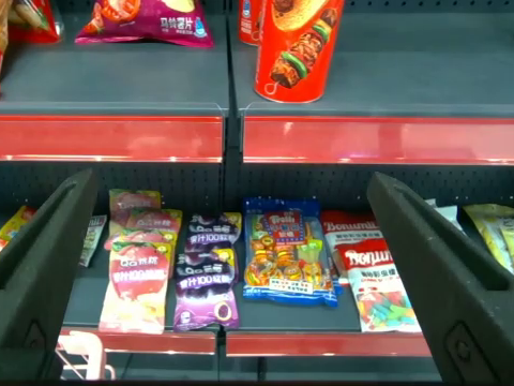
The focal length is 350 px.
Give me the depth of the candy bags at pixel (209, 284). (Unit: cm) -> Approx. 62.4 cm
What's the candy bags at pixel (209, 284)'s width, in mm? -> Approx. 118 mm
